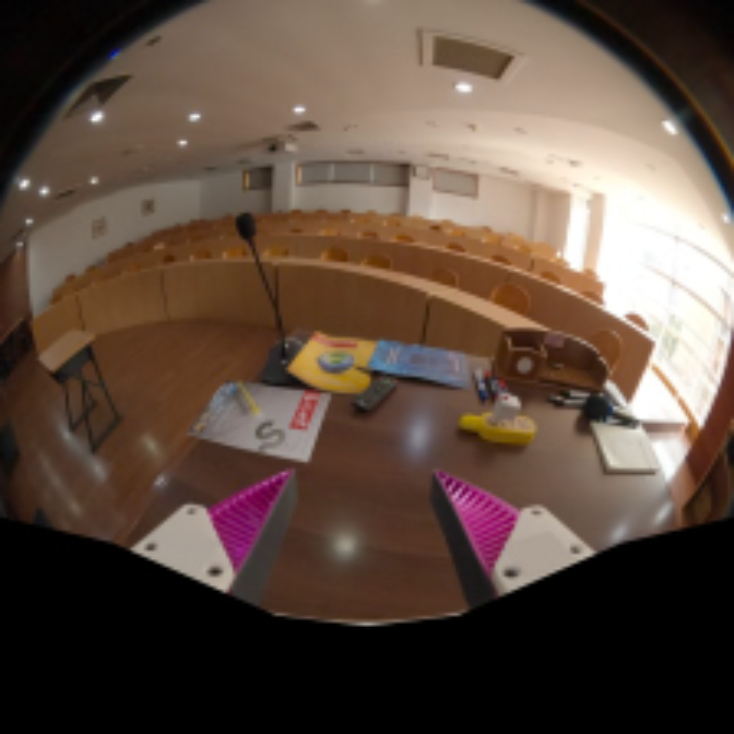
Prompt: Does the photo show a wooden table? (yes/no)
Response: Yes.

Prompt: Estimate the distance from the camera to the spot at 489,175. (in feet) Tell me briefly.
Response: Depth: 16.8ft.

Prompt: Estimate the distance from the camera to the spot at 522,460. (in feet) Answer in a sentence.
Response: The spot at 522,460 sits about 1.7ft away.

